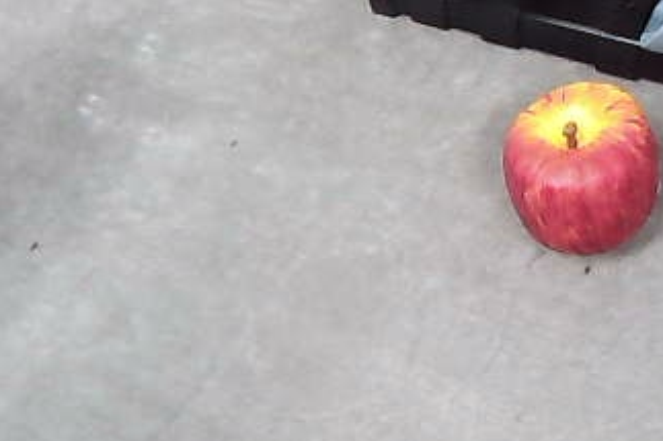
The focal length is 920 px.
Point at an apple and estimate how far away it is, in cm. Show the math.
Position in the image: (581, 146)
Edges: (580, 83), (580, 253)
Size in the image = 253 - 83 = 170 px
Physical size ~ 7.5 cm
Depth = focal length * physical size / size in the image = 920 * 7.5 / 170 = 40.6 cm
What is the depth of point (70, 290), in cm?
48.7
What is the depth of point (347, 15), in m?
0.549
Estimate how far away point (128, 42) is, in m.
0.570
